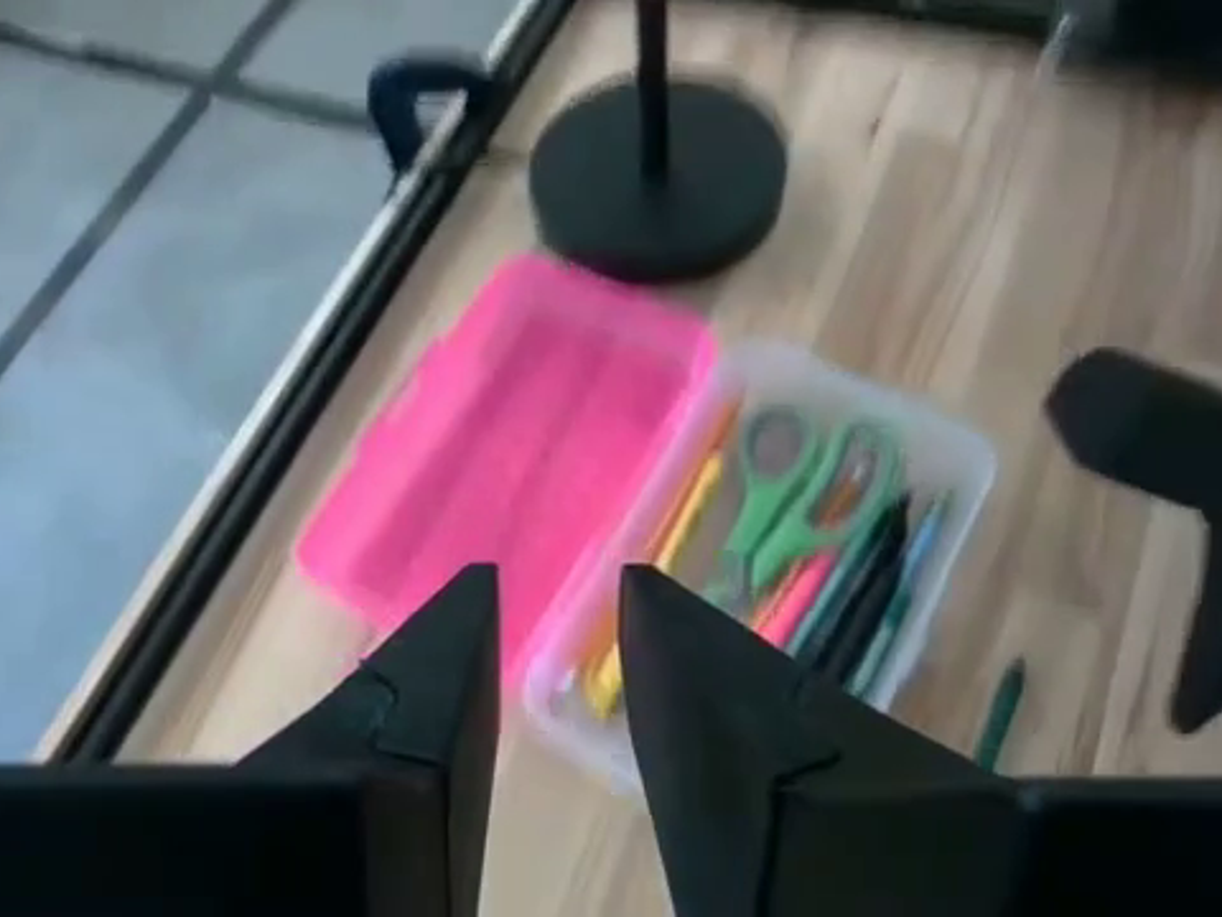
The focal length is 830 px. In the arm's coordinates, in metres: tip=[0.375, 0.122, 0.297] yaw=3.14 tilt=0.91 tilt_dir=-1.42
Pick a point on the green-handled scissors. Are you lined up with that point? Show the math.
Green-handled scissors: pixel (821, 480)
Spot straight below the gripper: (654, 852)
Error right in the image ≈ 0.096 m
Error up in the image ≈ 0.158 m
Image right, in the arm's axes = (cos(yaw), sin(yaw)) = (cos(3.14), sin(3.14)) = (-1.000, 0.002)
Image up, in the arm's axes = (-sin(yaw), cos(yaw)) = (-0.002, -1.000)
Move = error right × image right + error up × image up = 0.096 × (-1.000, 0.002) + 0.158 × (-0.002, -1.000) = (-0.096, -0.158) m
Goal = tip + move = (0.375, 0.122) + (-0.096, -0.158) = (0.279, -0.036) m
Distance to move = √((-0.096)² + (-0.158)²) = 0.185 m
Lined up (within 0.02 m)? 0.185 ≥ 0.02, so no
